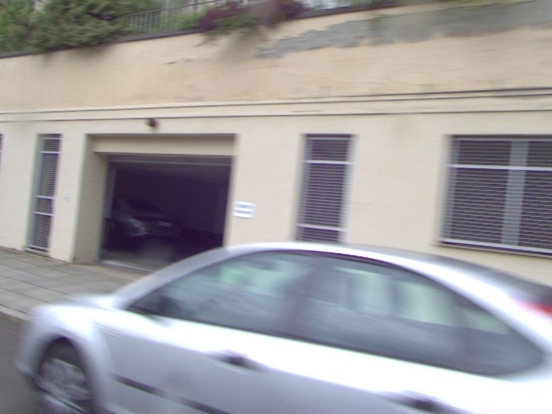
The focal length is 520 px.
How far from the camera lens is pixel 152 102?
31.7ft

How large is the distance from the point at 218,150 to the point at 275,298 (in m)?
5.15

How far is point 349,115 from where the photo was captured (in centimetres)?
752

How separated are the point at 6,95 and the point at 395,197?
31.5 ft

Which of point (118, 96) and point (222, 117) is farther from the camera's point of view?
point (118, 96)

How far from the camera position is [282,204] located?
8006mm

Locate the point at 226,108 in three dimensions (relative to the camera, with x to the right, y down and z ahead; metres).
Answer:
(-0.80, -1.56, 8.72)

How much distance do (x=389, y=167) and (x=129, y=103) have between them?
5.31 meters

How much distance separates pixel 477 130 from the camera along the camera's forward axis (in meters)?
6.61

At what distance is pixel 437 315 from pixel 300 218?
568cm

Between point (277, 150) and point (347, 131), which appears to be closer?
point (347, 131)

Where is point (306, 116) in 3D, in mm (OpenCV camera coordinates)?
(469, -1300, 7878)

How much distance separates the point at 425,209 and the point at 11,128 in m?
9.59

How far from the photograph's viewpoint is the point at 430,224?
22.3 ft

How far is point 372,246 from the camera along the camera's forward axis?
7178 millimetres

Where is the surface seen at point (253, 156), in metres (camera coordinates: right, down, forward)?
(-0.34, -0.77, 8.38)

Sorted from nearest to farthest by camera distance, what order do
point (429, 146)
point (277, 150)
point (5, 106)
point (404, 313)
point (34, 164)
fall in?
point (404, 313) < point (429, 146) < point (277, 150) < point (34, 164) < point (5, 106)

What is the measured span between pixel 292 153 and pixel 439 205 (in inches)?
91.9

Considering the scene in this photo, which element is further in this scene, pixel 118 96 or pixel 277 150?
pixel 118 96

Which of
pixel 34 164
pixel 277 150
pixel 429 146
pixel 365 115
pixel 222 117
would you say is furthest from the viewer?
pixel 34 164

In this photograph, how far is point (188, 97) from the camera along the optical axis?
9.20m

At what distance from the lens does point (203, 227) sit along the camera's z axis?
20767mm

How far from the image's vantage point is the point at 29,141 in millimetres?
11579
